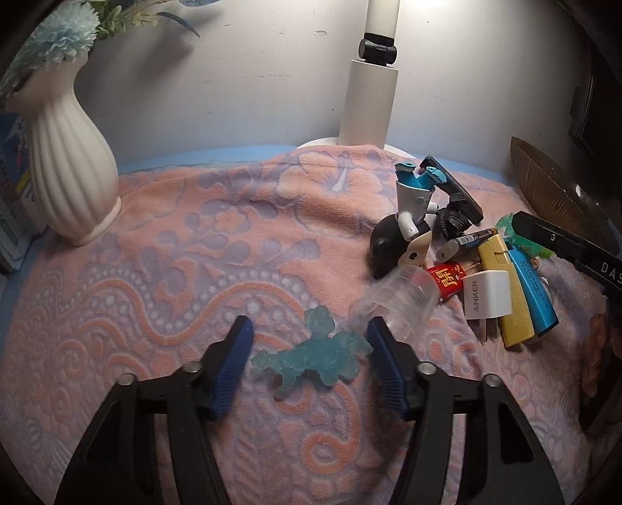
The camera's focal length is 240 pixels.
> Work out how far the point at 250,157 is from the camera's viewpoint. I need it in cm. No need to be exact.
23 cm
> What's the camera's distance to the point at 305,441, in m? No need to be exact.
0.08 m
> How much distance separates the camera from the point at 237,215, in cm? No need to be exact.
15 cm
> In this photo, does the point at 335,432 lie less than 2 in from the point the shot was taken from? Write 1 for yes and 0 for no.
0
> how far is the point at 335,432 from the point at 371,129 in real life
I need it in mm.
222 mm
